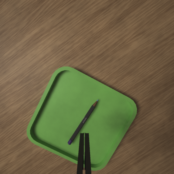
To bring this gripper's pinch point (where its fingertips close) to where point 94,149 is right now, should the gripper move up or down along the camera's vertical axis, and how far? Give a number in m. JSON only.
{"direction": "down", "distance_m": 0.062}

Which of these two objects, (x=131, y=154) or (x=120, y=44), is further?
(x=131, y=154)

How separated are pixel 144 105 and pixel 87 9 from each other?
0.669 feet

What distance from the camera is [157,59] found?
181 mm

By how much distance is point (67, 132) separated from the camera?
0.633 ft

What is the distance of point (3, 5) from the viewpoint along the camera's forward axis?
0.558ft

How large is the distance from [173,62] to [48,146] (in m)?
0.285

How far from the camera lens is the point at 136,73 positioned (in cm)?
18.3

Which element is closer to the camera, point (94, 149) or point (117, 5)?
point (117, 5)

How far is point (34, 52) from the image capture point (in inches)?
7.05

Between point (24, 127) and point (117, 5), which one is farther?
point (24, 127)

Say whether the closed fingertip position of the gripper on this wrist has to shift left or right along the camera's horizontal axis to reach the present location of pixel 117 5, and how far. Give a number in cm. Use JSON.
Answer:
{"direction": "right", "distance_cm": 5.7}

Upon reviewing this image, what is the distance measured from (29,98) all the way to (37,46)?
0.322ft

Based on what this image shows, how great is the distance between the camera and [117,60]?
7.11 inches

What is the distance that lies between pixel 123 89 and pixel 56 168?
8.49 inches

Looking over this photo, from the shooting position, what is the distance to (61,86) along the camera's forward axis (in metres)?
0.183

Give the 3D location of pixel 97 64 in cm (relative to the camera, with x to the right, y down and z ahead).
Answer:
(1.9, -4.1, 18.1)

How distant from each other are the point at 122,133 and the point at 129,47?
161 mm

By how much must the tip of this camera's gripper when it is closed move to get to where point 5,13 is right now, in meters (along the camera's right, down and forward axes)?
(-0.139, -0.193, 0.048)

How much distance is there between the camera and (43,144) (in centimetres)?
18.9

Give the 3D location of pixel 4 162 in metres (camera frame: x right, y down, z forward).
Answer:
(-0.172, 0.158, 0.204)

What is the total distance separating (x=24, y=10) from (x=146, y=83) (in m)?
0.255

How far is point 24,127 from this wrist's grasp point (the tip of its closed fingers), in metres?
0.141

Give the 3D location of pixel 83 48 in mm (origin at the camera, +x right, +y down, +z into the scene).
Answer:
(-6, -71, 178)

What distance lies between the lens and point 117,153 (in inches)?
7.92
